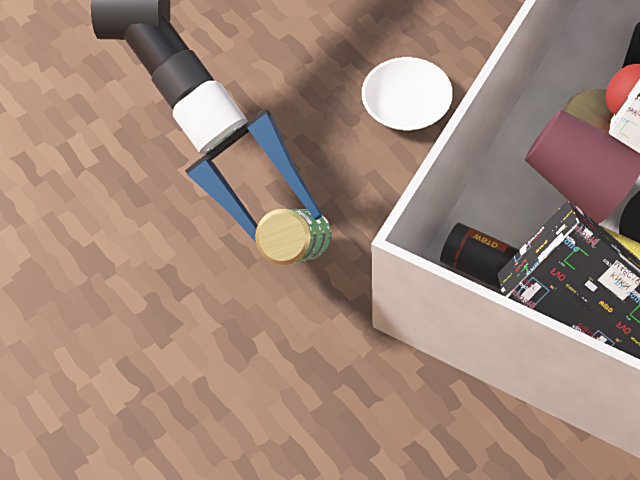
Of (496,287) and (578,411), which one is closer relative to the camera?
(578,411)

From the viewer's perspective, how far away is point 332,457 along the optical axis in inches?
44.91

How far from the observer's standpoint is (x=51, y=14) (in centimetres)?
144.9

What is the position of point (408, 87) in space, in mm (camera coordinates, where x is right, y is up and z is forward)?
(103, 177, 1362)

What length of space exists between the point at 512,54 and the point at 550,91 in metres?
0.152

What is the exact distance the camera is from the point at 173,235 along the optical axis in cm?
127.8

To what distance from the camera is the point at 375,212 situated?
1.281 m

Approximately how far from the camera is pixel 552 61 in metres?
1.373

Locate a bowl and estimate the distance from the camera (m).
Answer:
[407,93], 1.357 m

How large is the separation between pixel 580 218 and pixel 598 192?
0.295ft

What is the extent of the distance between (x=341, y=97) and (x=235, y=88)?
12.6 cm

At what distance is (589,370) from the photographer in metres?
1.038

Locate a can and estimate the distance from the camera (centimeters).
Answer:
[292,236], 110.1 centimeters

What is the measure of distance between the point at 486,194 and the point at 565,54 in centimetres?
22.0

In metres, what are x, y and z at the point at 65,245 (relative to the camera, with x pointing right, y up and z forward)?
(-0.278, -0.006, 1.278)

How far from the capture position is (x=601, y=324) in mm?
1079

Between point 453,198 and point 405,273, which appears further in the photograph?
point 453,198

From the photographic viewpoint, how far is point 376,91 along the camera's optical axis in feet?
4.437

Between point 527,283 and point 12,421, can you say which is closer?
point 527,283
